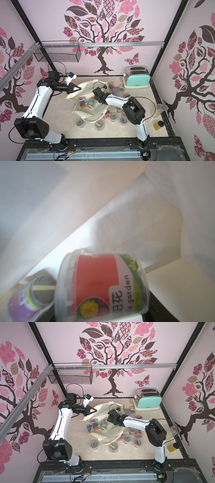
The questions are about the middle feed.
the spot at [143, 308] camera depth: 6.2 cm
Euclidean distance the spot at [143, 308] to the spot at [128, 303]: 1.2 cm
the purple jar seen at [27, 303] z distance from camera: 15.7 cm
